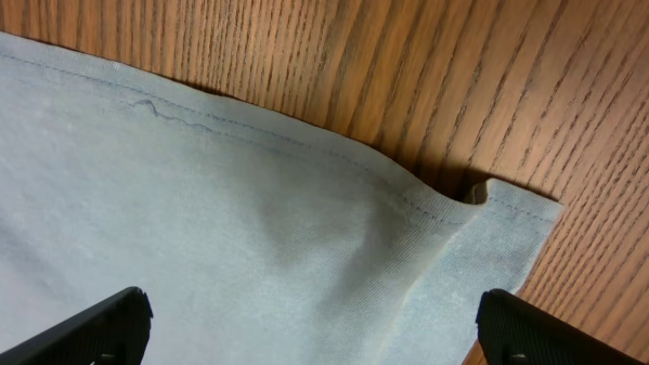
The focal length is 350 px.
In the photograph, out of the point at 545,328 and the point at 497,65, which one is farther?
the point at 497,65

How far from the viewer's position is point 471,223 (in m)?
0.16

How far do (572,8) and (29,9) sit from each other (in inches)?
8.16

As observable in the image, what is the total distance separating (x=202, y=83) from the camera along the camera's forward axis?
0.14 metres

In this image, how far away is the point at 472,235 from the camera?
0.525 feet

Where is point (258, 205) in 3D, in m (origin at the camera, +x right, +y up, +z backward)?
(-0.031, -0.011, -0.163)

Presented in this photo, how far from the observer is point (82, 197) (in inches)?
6.58

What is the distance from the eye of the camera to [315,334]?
0.621 ft

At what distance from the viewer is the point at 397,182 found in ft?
0.50

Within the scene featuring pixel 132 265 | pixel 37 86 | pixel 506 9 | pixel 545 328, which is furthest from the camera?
pixel 132 265

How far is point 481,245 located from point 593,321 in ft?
0.24

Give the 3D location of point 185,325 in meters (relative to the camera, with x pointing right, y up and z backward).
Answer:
(-0.078, -0.080, -0.194)

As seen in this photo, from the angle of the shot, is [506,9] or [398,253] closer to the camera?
[506,9]

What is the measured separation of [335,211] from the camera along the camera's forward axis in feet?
0.53

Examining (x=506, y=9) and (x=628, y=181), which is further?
(x=628, y=181)

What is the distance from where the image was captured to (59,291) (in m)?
0.19

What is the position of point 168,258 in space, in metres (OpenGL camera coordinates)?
(-0.080, -0.039, -0.177)

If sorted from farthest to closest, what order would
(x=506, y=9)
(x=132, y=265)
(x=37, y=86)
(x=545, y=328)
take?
(x=132, y=265) > (x=37, y=86) > (x=506, y=9) > (x=545, y=328)

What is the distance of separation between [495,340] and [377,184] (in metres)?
0.08

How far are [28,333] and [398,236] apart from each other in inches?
8.87

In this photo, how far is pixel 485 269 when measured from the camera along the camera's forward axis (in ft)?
0.55

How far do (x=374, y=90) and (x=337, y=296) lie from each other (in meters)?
0.10

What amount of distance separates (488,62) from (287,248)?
0.12 m
